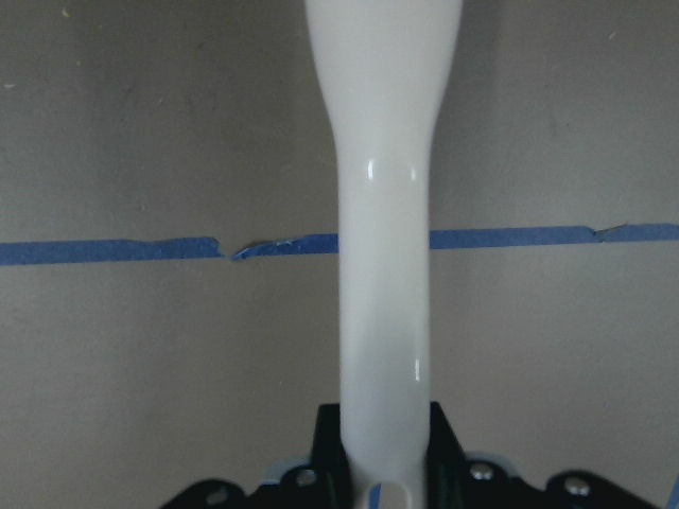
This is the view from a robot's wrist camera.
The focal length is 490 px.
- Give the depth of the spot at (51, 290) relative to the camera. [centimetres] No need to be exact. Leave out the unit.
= 21
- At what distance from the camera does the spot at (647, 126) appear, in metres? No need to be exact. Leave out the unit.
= 0.24
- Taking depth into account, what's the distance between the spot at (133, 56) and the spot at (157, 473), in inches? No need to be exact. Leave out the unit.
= 8
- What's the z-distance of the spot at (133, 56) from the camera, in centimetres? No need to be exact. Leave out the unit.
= 18
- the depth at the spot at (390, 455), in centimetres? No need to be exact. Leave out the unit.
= 12
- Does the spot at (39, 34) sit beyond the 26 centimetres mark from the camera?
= no
